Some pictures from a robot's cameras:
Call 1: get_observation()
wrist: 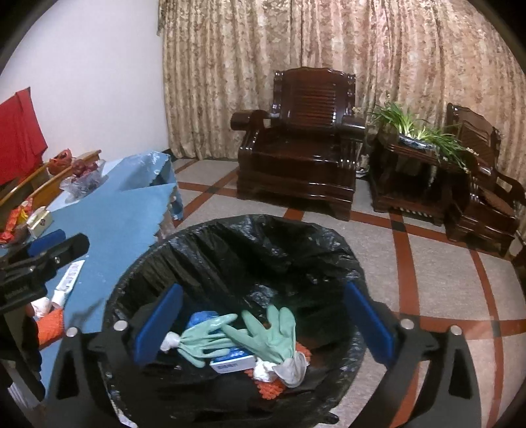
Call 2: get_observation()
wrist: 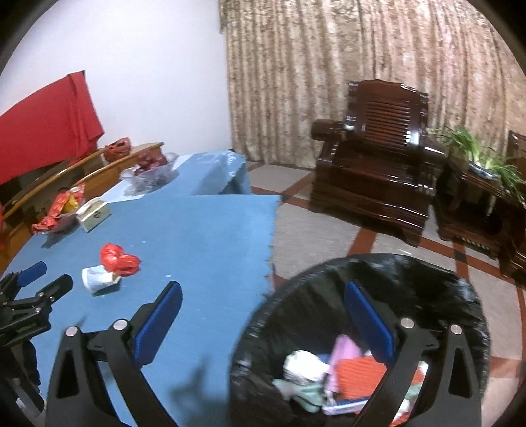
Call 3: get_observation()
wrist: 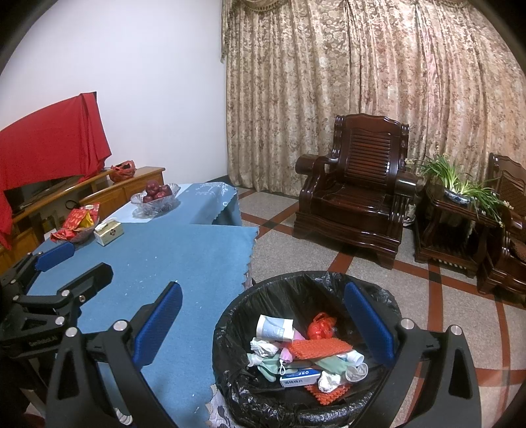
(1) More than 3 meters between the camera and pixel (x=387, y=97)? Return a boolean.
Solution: False
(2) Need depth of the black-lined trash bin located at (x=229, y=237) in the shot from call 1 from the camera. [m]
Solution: Seen from the camera, the black-lined trash bin located at (x=229, y=237) in the shot from call 1 lies at a depth of 0.35 meters.
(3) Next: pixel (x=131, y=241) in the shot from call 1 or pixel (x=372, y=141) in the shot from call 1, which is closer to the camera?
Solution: Depth-wise, of pixel (x=131, y=241) in the shot from call 1 and pixel (x=372, y=141) in the shot from call 1, the nearer is pixel (x=131, y=241) in the shot from call 1.
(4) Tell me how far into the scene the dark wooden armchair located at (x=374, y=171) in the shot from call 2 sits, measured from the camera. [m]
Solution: Measured from the camera, the dark wooden armchair located at (x=374, y=171) in the shot from call 2 is 1.07 meters away.
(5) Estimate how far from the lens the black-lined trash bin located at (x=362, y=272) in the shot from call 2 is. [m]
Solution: The photo places the black-lined trash bin located at (x=362, y=272) in the shot from call 2 at a depth of 0.28 meters.
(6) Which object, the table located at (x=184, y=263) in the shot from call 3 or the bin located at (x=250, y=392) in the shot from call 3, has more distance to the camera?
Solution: Of the pair the table located at (x=184, y=263) in the shot from call 3 and the bin located at (x=250, y=392) in the shot from call 3, the one farther out is the table.
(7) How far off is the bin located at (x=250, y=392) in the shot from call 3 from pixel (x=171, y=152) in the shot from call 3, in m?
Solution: The real-world distance between pixel (x=171, y=152) in the shot from call 3 and the bin located at (x=250, y=392) in the shot from call 3 is approximately 2.33 meters.
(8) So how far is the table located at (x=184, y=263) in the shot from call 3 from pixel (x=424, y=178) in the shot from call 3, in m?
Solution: A string stretched from the table located at (x=184, y=263) in the shot from call 3 to pixel (x=424, y=178) in the shot from call 3 would measure 1.88 meters.
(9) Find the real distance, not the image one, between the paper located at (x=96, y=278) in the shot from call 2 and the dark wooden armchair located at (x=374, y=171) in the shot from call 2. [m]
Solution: The dark wooden armchair located at (x=374, y=171) in the shot from call 2 lies at a distance from the paper located at (x=96, y=278) in the shot from call 2 of about 1.34 meters.
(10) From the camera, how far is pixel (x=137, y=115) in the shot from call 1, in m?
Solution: Seen from the camera, pixel (x=137, y=115) in the shot from call 1 lies at a depth of 1.78 meters.
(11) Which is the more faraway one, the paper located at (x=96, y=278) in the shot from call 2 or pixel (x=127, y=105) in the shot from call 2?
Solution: Between the paper located at (x=96, y=278) in the shot from call 2 and pixel (x=127, y=105) in the shot from call 2, the one lying at greater depth is pixel (x=127, y=105) in the shot from call 2.
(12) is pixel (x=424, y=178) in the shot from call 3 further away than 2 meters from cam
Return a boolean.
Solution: False
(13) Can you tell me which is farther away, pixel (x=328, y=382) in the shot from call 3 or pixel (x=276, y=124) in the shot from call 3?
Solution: Comparing pixel (x=328, y=382) in the shot from call 3 with pixel (x=276, y=124) in the shot from call 3, the object at greater depth is pixel (x=276, y=124) in the shot from call 3.
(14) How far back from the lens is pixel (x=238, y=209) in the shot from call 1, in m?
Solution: The distance from the camera to pixel (x=238, y=209) in the shot from call 1 comes out to 1.37 meters.
